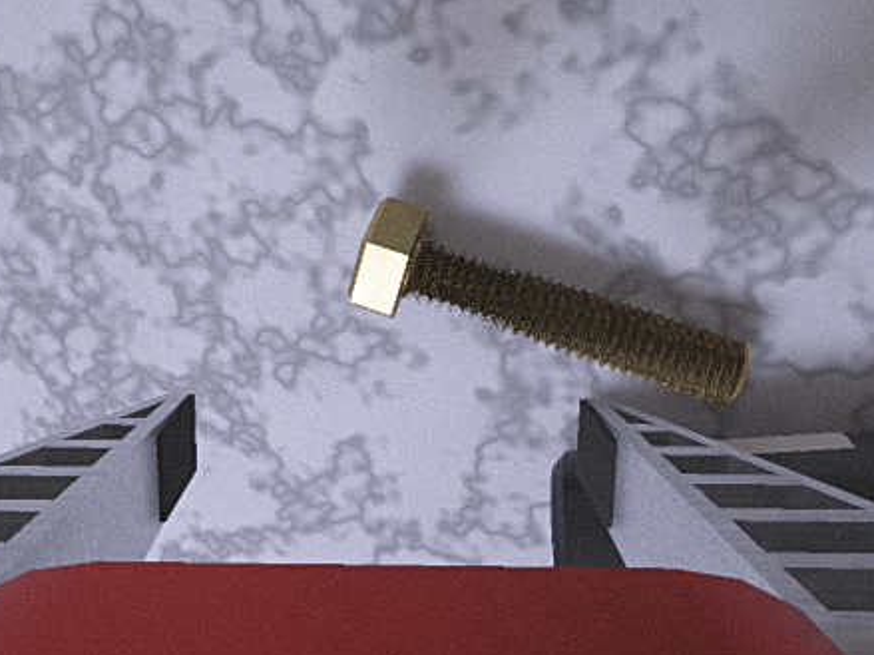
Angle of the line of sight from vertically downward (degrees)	27°
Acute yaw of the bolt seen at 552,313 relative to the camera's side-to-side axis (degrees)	17°
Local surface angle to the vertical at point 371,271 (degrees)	88°
